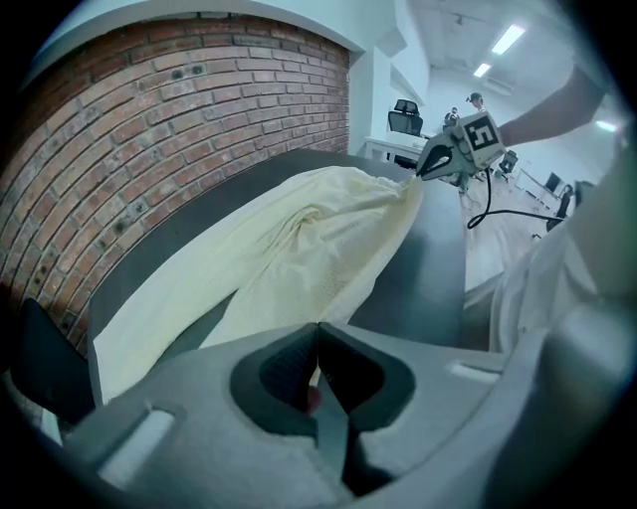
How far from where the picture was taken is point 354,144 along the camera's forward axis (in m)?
1.108

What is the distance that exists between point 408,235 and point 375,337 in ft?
0.878

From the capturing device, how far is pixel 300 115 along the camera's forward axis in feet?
2.134

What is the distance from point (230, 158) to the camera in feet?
1.661

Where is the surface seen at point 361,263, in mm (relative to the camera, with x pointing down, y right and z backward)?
(22, 72, -241)

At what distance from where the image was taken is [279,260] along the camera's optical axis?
247 mm

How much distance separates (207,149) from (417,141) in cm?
140.5

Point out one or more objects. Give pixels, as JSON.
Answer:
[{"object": "wall", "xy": [150, 130]}]

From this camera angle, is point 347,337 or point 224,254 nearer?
point 347,337

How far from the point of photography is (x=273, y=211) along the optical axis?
341 mm

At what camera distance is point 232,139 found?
47.1 cm

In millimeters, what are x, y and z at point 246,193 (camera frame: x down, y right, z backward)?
(-183, -228, -435)

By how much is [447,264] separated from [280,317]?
30.7cm

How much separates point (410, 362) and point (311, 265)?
199 mm

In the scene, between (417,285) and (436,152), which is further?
(436,152)

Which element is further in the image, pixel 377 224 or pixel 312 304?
pixel 377 224

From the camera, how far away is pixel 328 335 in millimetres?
93

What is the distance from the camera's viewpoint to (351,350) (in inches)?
2.85
